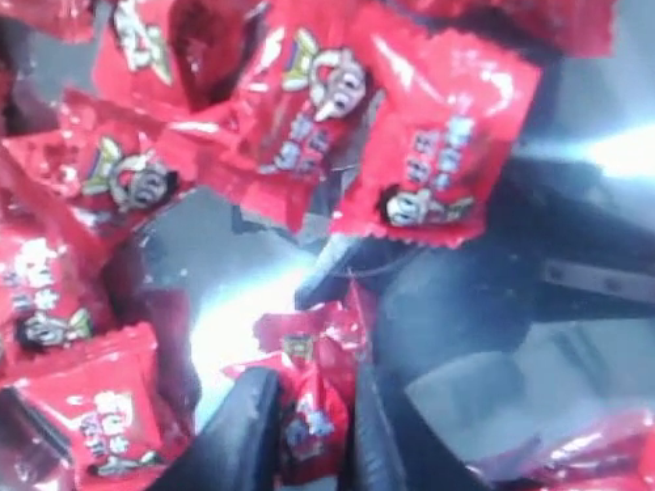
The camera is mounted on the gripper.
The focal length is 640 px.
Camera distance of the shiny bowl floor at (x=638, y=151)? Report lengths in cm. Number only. 11.0
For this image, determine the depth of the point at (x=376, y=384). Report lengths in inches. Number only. 4.2
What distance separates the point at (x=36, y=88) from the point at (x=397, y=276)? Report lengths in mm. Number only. 81
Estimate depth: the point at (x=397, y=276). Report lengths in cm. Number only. 12.7
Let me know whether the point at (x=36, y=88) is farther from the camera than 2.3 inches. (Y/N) Y
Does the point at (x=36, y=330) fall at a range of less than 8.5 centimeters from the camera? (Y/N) N
